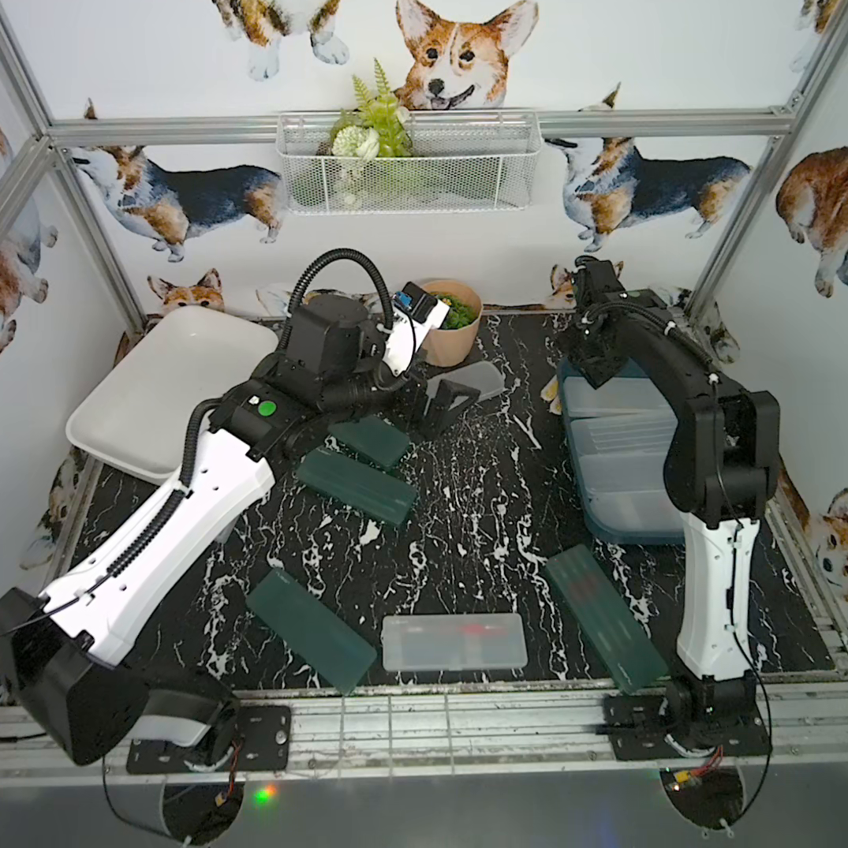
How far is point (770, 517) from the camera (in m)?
0.97
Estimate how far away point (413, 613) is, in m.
0.86
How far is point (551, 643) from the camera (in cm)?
83.1
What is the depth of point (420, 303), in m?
0.59
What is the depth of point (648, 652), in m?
0.81
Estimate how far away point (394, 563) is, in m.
0.90
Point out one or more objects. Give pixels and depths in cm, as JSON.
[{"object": "clear pencil case top", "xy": [484, 378], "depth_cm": 113.6}, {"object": "clear case with red pen", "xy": [480, 641], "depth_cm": 82.4}]
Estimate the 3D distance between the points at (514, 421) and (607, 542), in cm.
25.7
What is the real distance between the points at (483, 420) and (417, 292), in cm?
53.5
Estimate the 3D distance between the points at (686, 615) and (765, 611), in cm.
26.1
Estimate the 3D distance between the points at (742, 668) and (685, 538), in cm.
16.4
